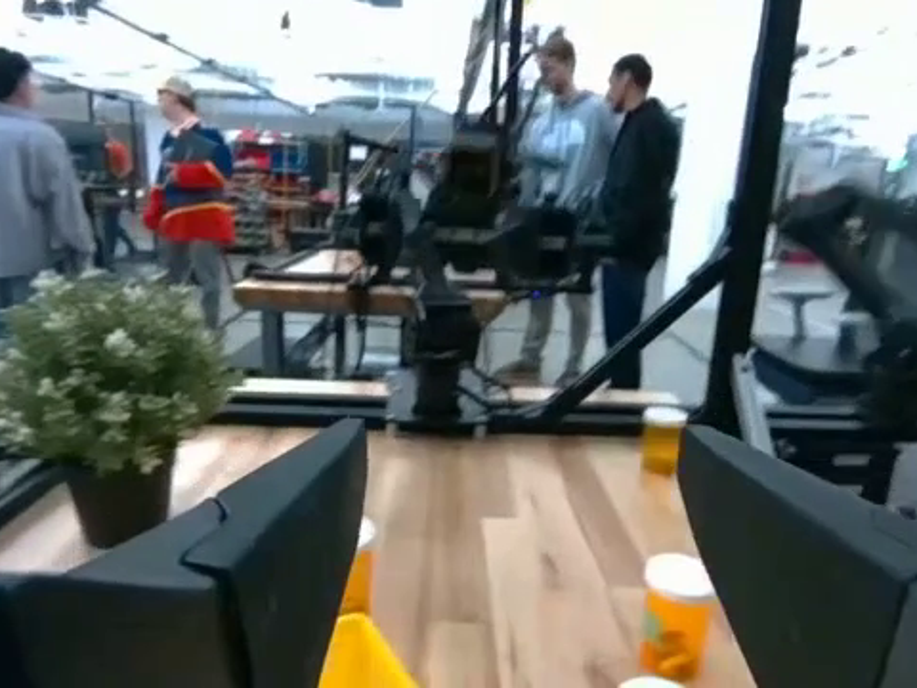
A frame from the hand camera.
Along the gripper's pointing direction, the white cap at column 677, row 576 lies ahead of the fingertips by 21 centimetres.
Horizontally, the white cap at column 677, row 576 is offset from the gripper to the right.
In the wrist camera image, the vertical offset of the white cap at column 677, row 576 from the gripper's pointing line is 21 centimetres down.
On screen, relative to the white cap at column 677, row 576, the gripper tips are higher.
